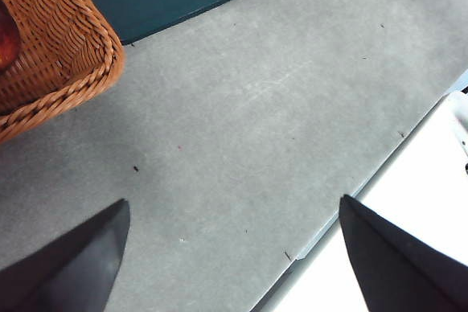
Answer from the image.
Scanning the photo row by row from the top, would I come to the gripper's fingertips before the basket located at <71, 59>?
Nope.

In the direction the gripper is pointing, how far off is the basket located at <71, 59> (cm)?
Close to 19.5 centimeters.

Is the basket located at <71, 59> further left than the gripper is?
yep

